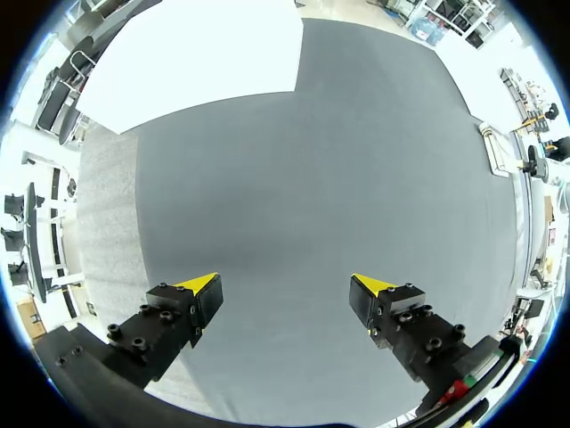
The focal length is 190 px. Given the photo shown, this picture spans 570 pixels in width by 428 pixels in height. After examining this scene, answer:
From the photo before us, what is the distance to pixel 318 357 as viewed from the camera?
0.26 meters

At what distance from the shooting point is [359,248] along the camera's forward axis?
0.27m

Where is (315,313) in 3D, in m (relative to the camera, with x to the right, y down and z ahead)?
(0.048, 0.157, 0.262)

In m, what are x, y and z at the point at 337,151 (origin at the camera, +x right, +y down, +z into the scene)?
(0.084, -0.097, 0.278)

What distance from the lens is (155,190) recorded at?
26.5 cm

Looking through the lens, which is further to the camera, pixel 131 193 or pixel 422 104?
pixel 422 104

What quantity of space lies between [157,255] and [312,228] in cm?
25.9

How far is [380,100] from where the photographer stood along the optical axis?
0.29 meters

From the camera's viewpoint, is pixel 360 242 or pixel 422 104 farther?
pixel 422 104

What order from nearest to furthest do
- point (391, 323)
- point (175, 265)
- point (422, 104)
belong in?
point (391, 323), point (175, 265), point (422, 104)

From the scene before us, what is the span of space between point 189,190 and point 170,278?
0.15 m

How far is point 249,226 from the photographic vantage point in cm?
26.7

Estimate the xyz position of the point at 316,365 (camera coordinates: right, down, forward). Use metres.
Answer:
(0.058, 0.276, 0.256)

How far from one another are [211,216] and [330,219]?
17.7 cm

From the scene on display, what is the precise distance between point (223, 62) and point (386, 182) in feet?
1.01

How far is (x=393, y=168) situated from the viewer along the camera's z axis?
280 mm

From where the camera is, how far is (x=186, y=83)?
20.5 centimetres

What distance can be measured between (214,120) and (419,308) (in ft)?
1.13

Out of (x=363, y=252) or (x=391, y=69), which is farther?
(x=391, y=69)

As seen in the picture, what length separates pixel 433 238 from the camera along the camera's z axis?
0.28 meters

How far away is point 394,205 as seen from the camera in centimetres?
27.6

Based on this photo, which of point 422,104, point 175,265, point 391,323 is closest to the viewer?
point 391,323

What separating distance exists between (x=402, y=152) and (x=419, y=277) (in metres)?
0.23
